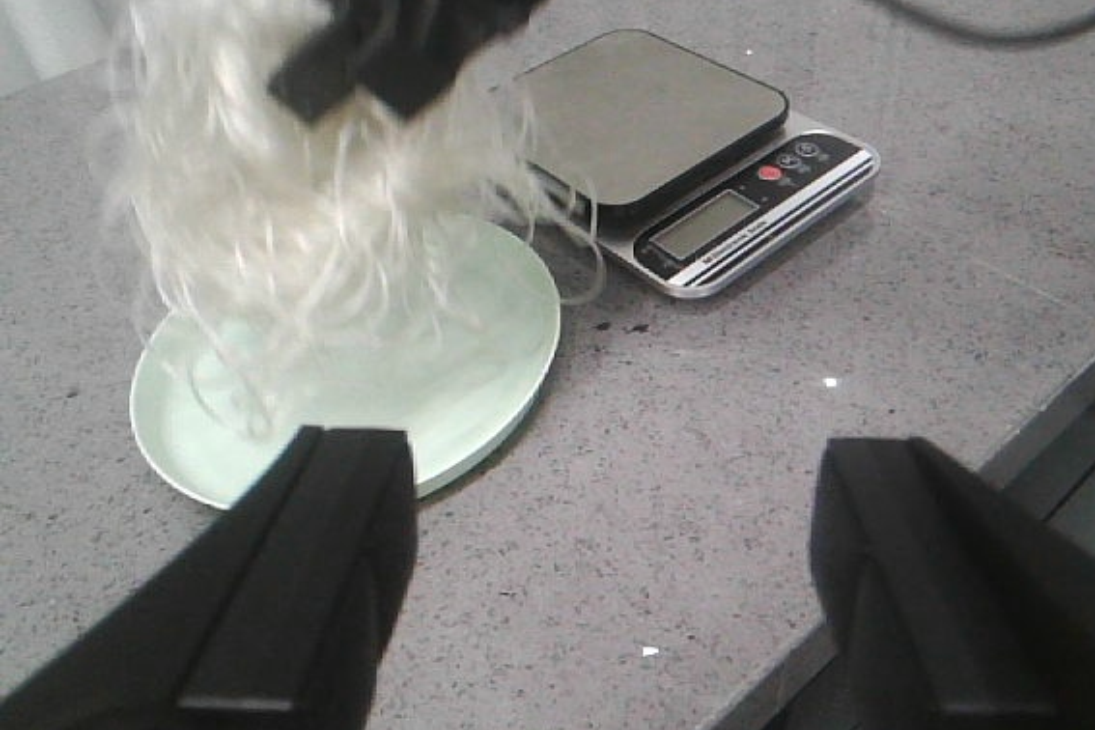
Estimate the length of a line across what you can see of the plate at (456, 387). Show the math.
True size ≈ 17.2 cm
Edge pixels: (141, 450), (560, 328)
Size in pixels = √((560 − 141)² + (450 − 328)²) = 436 px
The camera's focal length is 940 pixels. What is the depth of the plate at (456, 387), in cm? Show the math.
Distance from the camera = focal length × true size ÷ size in pixels = 940 × 17.2 ÷ 436 = 37.1 cm
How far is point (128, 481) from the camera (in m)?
0.39
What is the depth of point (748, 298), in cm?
43.8
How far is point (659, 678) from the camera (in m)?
0.31
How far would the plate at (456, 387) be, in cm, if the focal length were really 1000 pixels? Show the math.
Distance from the camera = focal length × true size ÷ size in pixels = 1000 × 17.2 ÷ 436 = 39.4 cm
